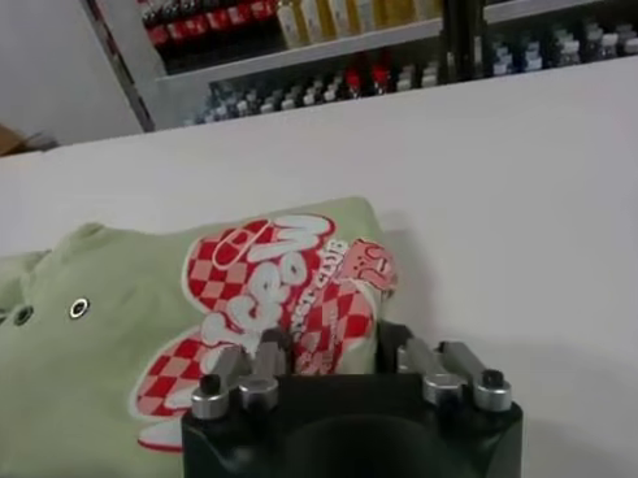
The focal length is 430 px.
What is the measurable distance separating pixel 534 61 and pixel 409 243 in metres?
1.068

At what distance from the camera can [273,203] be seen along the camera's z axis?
38.7 cm

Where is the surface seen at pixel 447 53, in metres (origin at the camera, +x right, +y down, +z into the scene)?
(0.326, -0.467, 1.083)

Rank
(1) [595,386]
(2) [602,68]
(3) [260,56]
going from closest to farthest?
1. (1) [595,386]
2. (2) [602,68]
3. (3) [260,56]

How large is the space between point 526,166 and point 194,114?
4.650ft

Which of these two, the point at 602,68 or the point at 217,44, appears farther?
the point at 217,44

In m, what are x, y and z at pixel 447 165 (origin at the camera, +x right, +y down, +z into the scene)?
(0.108, -0.062, 0.361)

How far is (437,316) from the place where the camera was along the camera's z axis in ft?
0.787

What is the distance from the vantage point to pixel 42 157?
0.694 metres

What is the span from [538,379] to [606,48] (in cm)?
117.2

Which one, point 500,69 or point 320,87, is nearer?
point 500,69

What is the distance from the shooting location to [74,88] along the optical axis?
2303mm

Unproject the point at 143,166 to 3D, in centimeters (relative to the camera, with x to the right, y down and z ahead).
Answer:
(-21.9, -9.0, 54.2)

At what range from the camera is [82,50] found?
215.0 centimetres

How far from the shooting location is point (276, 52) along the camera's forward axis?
1.236 m

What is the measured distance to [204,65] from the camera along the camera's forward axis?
1.320m

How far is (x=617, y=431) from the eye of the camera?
170mm

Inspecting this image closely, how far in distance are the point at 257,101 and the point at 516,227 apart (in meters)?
1.353

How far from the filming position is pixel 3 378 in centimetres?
28.0

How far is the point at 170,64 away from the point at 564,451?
4.887ft

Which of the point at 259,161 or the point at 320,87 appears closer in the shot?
the point at 259,161

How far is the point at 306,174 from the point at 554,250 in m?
0.229

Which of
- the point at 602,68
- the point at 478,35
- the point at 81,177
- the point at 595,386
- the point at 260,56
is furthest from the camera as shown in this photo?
the point at 260,56
